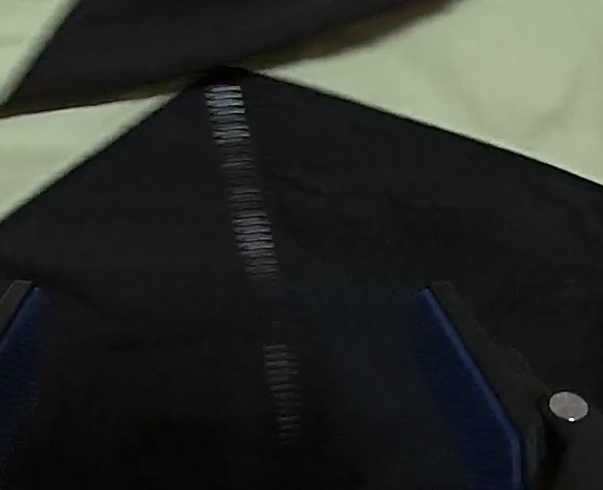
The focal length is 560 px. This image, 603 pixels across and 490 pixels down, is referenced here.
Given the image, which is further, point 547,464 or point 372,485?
point 372,485

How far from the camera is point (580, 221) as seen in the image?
0.262 metres

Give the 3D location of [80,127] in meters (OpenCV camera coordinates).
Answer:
(-0.089, -0.046, 0.209)

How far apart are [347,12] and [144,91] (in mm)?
96

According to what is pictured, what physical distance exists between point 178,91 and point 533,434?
0.630 ft

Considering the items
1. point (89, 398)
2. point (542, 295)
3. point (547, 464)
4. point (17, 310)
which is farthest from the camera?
point (542, 295)

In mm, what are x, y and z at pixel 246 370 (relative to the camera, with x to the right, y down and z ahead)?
(-21, 51, 221)

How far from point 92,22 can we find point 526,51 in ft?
0.696

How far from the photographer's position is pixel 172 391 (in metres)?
0.214

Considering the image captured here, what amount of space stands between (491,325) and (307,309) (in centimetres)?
8.7

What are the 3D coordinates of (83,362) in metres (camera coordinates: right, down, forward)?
(-0.084, 0.049, 0.207)

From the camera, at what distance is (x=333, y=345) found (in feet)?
0.750

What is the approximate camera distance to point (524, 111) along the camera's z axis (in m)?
0.259

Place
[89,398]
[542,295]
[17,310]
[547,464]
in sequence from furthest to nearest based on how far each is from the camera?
[542,295]
[89,398]
[17,310]
[547,464]

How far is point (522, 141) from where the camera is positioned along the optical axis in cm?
25.8

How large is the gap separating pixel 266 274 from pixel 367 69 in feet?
0.333

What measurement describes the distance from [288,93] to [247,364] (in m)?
0.114

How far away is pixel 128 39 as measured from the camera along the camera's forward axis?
20.6 centimetres

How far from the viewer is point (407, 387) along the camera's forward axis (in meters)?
0.234

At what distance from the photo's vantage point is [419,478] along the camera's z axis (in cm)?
23.2

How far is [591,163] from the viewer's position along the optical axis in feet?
0.878

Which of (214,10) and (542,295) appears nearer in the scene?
(214,10)

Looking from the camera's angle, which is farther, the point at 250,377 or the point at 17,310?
the point at 250,377
